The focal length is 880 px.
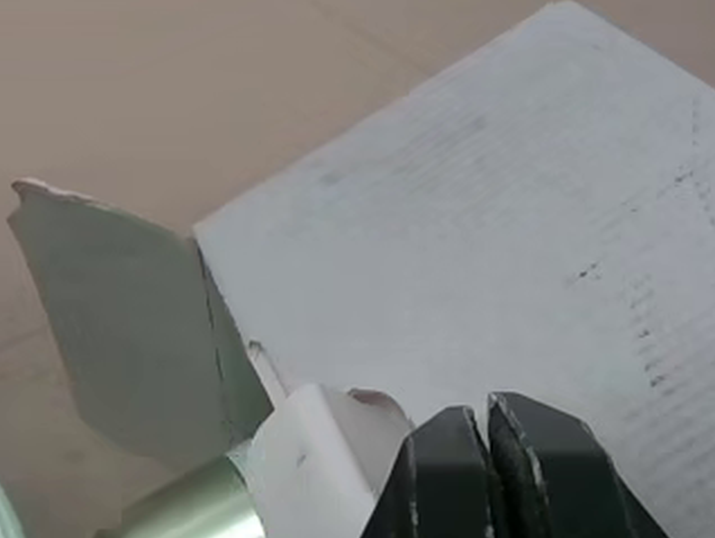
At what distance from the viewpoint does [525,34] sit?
173mm

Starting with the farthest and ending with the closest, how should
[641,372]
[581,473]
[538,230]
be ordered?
[538,230]
[641,372]
[581,473]

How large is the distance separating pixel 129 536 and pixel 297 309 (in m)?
0.044

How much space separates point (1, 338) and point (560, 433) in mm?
217

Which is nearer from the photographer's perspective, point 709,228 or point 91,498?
point 709,228

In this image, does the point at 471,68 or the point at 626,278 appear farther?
the point at 471,68

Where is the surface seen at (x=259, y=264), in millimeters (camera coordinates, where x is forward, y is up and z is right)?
(157, 0, -17)

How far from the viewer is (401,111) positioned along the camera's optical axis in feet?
0.559

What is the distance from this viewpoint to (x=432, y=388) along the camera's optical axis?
0.393 ft

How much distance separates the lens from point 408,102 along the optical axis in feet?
0.562

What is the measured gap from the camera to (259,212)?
0.167 metres

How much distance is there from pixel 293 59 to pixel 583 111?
0.949 feet

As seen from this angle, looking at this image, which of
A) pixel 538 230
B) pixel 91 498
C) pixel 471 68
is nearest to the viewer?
pixel 538 230

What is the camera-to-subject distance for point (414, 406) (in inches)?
4.66

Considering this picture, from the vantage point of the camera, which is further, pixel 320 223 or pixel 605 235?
pixel 320 223

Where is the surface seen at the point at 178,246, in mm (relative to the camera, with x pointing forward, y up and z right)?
(185, 4, -37)

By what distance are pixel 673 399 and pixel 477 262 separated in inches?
1.59

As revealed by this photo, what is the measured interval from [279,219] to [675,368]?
3.19 inches

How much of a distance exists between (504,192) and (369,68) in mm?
283

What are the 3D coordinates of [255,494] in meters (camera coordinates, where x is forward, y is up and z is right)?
(0.117, -0.030, -0.014)

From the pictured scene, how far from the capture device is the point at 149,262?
191 mm

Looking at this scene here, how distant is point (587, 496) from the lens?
0.236 ft

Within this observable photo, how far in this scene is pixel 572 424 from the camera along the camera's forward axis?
8.8cm
